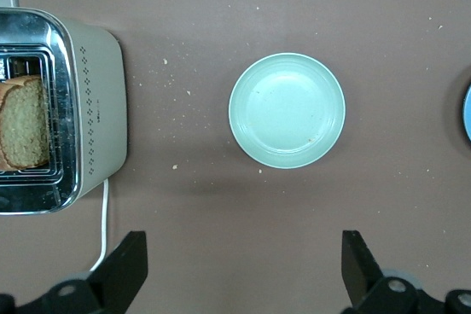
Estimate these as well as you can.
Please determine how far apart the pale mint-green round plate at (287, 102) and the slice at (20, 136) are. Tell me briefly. It's about 38.0 centimeters.
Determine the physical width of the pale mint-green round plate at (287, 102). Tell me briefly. Something like 19.9 centimeters.
